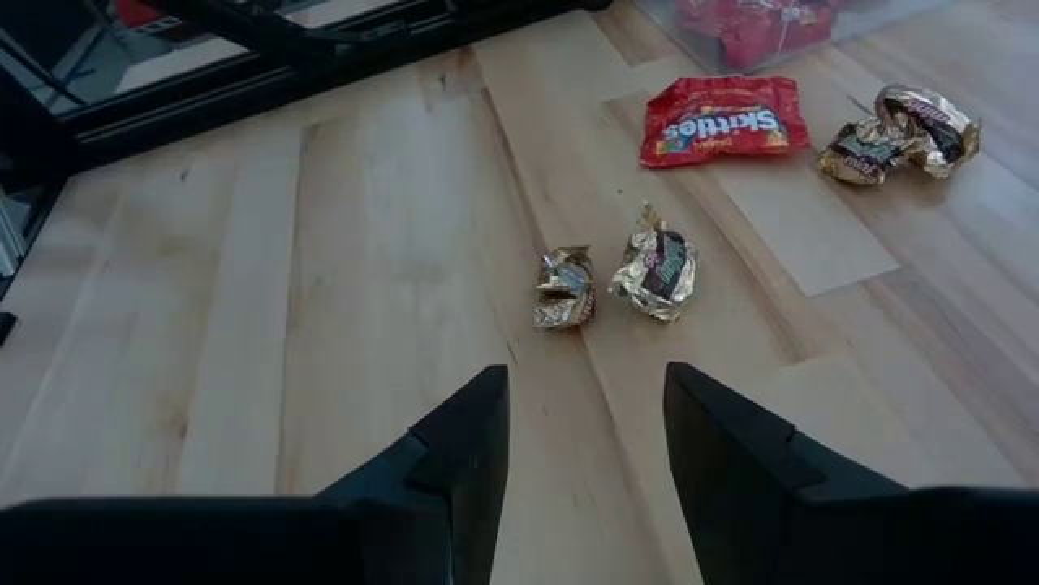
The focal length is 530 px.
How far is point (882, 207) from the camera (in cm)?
23.6
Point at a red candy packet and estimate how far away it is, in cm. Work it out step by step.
Pixel: (716, 116)
Edge pixels: (644, 126), (797, 108)
Apparent size = √((797 − 644)² + (126 − 108)²) = 154 px
True size ≈ 8.0 cm
Distance from the camera = focal length × true size ÷ apparent size = 530 × 8.0 ÷ 154 = 27.5 cm
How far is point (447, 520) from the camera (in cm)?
6.0
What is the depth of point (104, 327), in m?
0.294
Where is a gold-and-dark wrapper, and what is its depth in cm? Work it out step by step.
Pixel: (655, 277)
Edge pixels: (626, 249), (694, 280)
Apparent size = √((694 − 626)² + (280 − 249)²) = 75 px
True size ≈ 3.1 cm
Distance from the camera = focal length × true size ÷ apparent size = 530 × 3.1 ÷ 75 = 21.9 cm
